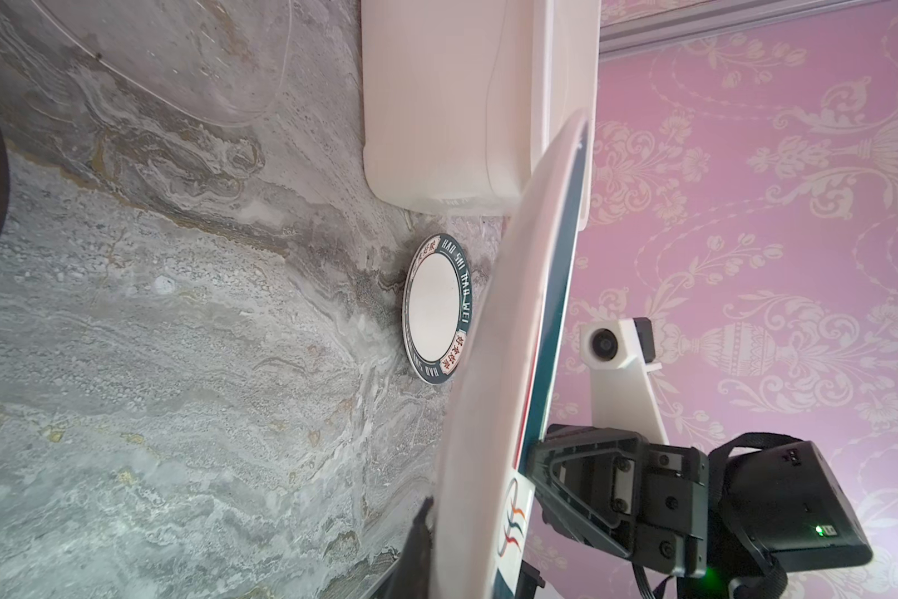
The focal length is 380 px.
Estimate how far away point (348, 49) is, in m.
0.34
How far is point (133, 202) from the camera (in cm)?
20.3
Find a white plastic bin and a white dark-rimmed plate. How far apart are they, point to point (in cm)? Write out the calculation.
White plastic bin: at (481, 73), depth ≈ 28.9 cm
White dark-rimmed plate: at (437, 304), depth ≈ 49.8 cm
Difference in the image plane ≈ 15.9 cm
Depth difference = 49.8 - 28.9 = 20.9 cm
Total distance = sqrt(difference in the image plane^2 + depth difference^2) = sqrt(15.9^2 + 20.9^2) = 26.3 cm
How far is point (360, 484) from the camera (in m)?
0.39
